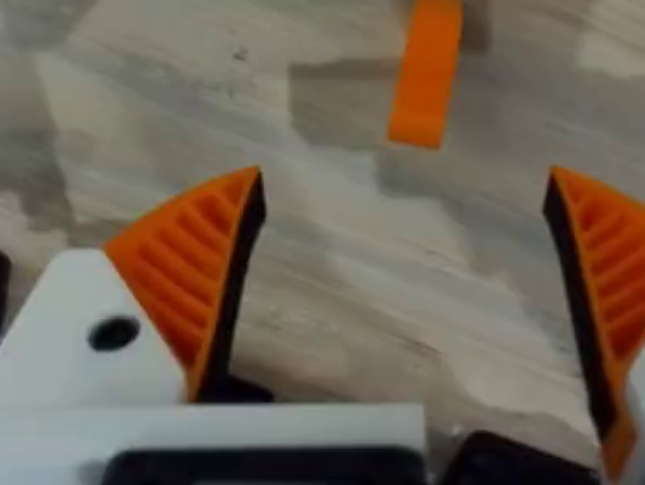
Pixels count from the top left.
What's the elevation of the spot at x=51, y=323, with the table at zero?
22.9 centimetres
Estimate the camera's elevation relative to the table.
30.0 centimetres
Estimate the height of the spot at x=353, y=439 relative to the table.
24.7 centimetres
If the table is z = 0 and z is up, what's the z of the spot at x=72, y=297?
22.4 centimetres
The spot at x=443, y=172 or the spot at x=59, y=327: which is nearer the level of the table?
The spot at x=443, y=172
